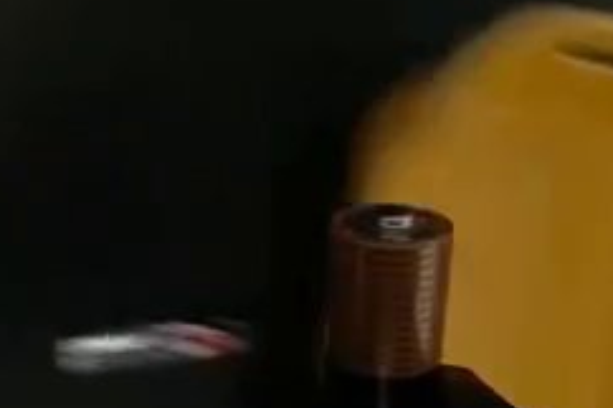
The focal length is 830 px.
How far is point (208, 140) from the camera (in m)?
0.201
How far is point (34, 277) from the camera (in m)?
0.193
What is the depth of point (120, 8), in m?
0.191
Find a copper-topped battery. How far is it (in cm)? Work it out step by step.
Position in the image: (386, 239)
Edge pixels: (391, 206), (391, 376)
Span in pixels = 376 - 206 = 170 px
Actual span ≈ 1.9 cm
Distance = focal length * actual span / span in pixels = 830 * 1.9 / 170 = 9.3 cm
